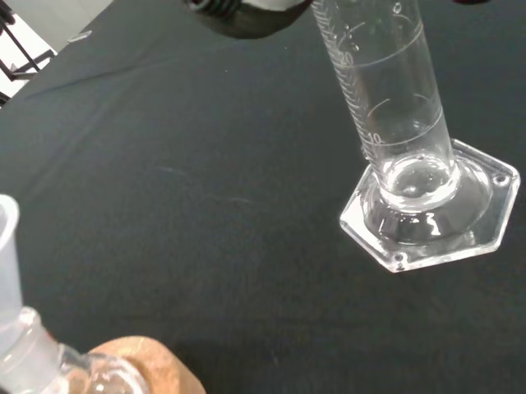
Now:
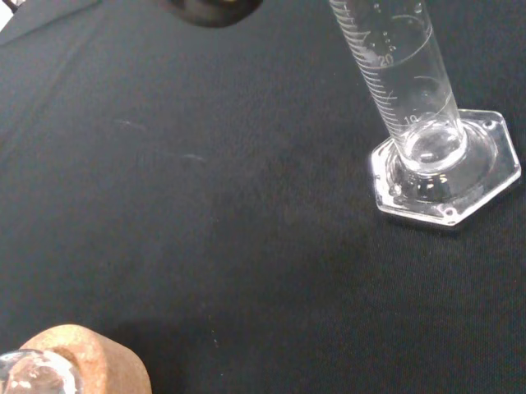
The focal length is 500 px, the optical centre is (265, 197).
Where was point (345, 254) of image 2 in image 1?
[396, 283]
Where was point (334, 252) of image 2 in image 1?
[386, 282]
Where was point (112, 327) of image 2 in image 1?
hidden
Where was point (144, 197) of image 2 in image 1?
[189, 233]
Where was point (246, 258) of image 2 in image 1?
[299, 287]
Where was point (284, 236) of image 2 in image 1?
[335, 268]
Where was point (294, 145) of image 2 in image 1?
[338, 192]
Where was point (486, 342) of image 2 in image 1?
out of view
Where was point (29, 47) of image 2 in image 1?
[57, 100]
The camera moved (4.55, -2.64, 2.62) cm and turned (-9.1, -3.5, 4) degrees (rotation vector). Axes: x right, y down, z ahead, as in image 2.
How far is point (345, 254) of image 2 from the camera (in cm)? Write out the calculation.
Same point in image 1: (396, 283)
Lens distortion: small
Corrected for the turn = (396, 283) rotated by (9.1, 3.5, -4) degrees = (430, 193)
Parallax in x = 430 - 345 = 85 px
Pixels from centre = 430 - 265 = 165 px
Depth = (focal length * move right - pixels from centre * move ahead) / parallax = (500 * 4.55 - 165 * 2.62) / 85 = (2275 - 432.3) / 85 = 1842.7 / 85 = 21.7 cm
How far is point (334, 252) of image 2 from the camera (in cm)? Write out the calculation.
Same point in image 1: (386, 282)
Lens distortion: small
Corrected for the turn = (386, 282) rotated by (9.1, 3.5, -4) degrees = (420, 193)
Parallax in x = 420 - 334 = 86 px
Pixels from centre = 420 - 265 = 155 px
Depth = (focal length * move right - pixels from centre * move ahead) / parallax = (500 * 4.55 - 155 * 2.62) / 86 = (2275 - 406.1) / 86 = 1868.9 / 86 = 21.7 cm
